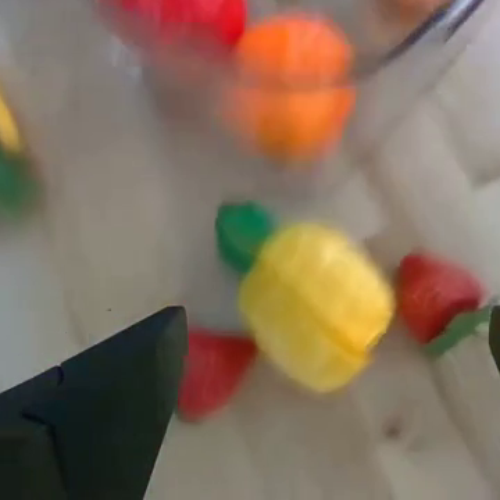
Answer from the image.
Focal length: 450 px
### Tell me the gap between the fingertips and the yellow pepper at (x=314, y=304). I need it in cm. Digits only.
3

